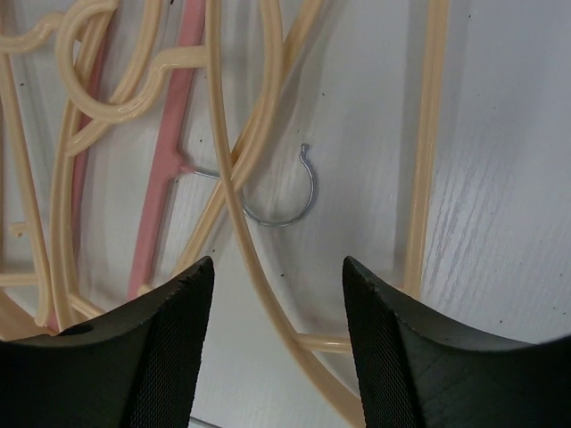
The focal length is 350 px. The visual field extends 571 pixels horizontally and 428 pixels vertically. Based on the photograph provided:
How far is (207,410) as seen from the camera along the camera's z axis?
23.8 cm

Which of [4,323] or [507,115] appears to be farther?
[4,323]

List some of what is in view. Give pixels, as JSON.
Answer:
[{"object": "pink hanger", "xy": [167, 160]}]

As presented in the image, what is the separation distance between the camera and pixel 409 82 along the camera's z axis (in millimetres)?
182

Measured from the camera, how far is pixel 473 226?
18.6 cm

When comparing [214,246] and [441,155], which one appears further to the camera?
[214,246]

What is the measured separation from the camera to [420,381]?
66mm

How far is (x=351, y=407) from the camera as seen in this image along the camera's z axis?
7.77 inches

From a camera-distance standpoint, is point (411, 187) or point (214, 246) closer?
point (411, 187)

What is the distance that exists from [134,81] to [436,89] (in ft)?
0.534

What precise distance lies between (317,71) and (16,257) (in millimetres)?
246

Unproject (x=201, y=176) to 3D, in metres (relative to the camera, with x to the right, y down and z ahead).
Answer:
(-0.051, -0.025, 0.211)

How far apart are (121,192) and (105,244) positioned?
0.039m

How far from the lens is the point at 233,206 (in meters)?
0.190

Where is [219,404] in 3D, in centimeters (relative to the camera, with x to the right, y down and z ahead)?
(-4.5, 12.7, 23.5)

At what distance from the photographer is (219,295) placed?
22.2 cm

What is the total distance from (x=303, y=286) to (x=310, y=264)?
0.048ft

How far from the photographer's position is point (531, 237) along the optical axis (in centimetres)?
18.1
